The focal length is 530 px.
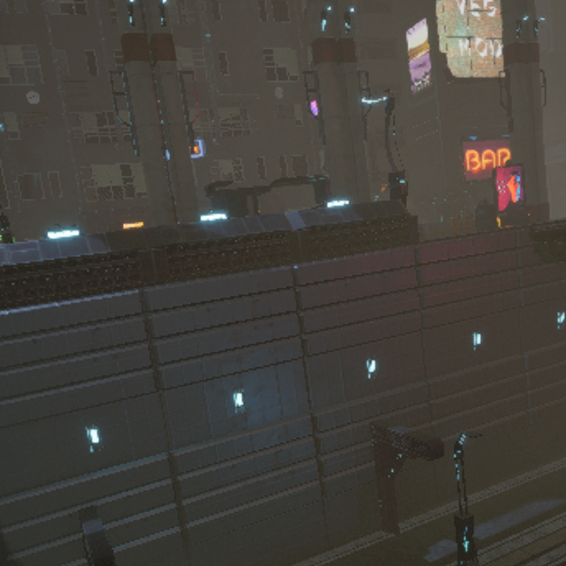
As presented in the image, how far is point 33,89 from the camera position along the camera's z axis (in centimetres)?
2682

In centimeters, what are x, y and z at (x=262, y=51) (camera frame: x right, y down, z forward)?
(-143, -1340, 3291)

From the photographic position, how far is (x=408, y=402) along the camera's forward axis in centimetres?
2317

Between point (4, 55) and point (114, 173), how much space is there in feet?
24.4

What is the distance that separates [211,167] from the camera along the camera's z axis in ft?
103

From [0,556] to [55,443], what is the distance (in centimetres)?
402

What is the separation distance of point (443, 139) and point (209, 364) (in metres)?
26.3

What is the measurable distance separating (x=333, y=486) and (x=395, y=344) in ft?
21.7

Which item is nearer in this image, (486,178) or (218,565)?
(218,565)

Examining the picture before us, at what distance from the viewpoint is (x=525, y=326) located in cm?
2686

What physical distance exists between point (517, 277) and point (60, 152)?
23.6 meters

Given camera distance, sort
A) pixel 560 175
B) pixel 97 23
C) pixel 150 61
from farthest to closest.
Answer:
pixel 560 175 → pixel 97 23 → pixel 150 61

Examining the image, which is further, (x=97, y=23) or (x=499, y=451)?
(x=97, y=23)

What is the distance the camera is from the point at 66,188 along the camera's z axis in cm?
2734

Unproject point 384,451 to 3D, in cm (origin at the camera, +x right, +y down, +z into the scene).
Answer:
(410, 706, 2152)

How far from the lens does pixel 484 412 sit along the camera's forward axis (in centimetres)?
2525

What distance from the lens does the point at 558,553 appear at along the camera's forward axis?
64.2 feet

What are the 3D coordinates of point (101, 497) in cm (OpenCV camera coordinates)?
(-632, 746, 1699)

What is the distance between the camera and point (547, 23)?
61.9 m

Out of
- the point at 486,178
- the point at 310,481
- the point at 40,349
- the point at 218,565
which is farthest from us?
the point at 486,178

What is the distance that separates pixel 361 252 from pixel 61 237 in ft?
39.0

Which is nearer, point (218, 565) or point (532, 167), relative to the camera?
point (218, 565)

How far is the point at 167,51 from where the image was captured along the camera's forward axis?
2306 cm
